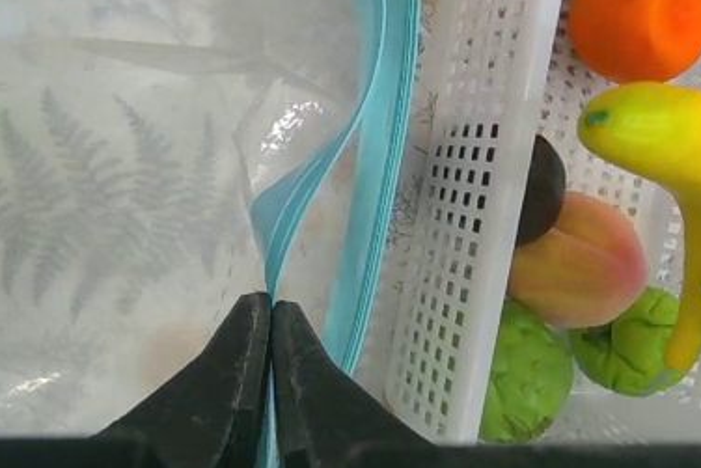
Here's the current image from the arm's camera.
Which side of the gripper, left or right, faces toward the yellow toy banana at pixel 683,137 in the camera image?
A. left B. right
B
Would shifting the gripper slightly rightward, as seen by the camera, bring it nearer to the round orange at pixel 646,4?
A. no B. yes
B
Using a depth slice that isolates whichever of the round orange at pixel 646,4 and the yellow toy banana at pixel 683,137 is nearer, would the slice contain the yellow toy banana at pixel 683,137?
A. yes B. no
A
A caption banner slides in from one edge of the photo. From which edge, bottom or top, must it come to cover the yellow toy banana at pixel 683,137 before the round orange at pixel 646,4?
A. bottom B. top
A
